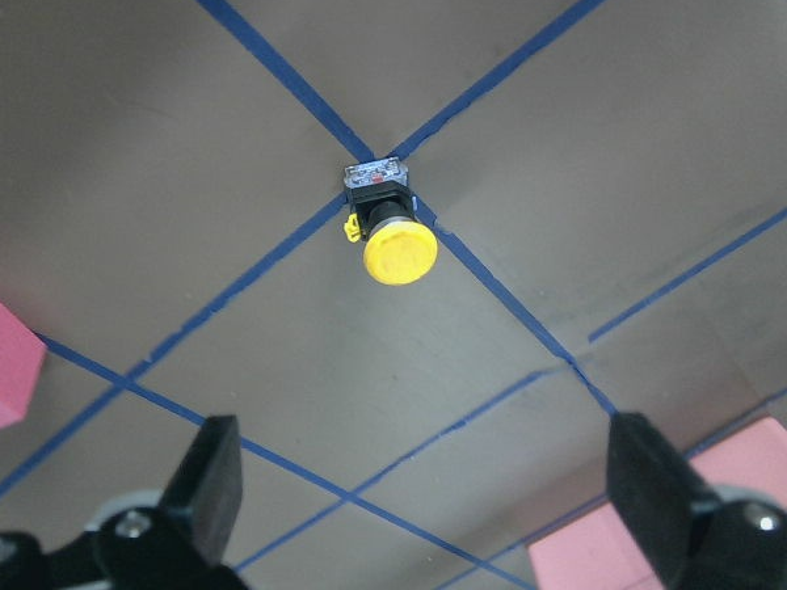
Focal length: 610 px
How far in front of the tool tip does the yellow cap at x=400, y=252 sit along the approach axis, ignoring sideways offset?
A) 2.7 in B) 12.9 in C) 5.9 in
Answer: C
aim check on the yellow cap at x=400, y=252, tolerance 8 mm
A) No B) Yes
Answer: A
